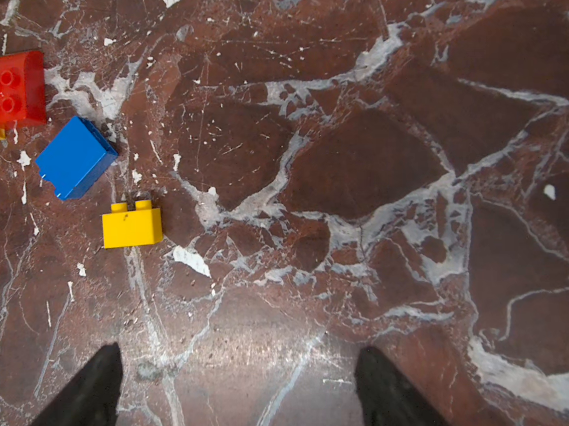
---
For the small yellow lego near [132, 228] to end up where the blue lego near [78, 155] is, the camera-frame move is 3.5 centimetres left, 4.0 centimetres up and 0.8 centimetres forward.
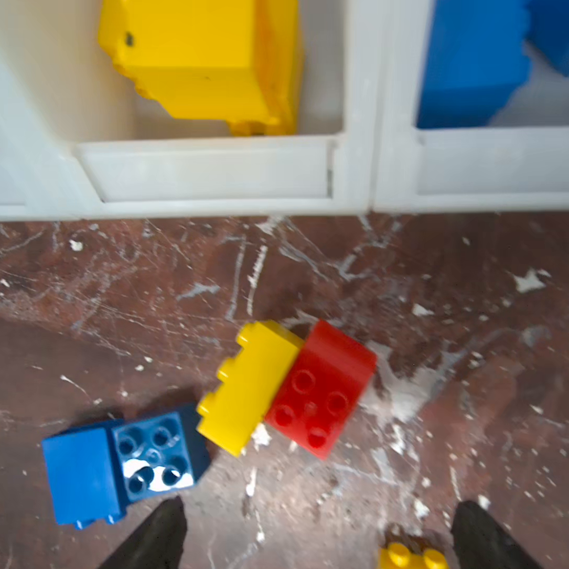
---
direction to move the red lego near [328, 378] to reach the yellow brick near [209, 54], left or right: left
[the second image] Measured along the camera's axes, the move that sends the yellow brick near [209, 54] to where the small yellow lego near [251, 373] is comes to 0.6 centimetres right, 9.3 centimetres down and 3.7 centimetres forward.
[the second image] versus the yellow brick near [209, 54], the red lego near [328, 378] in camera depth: farther
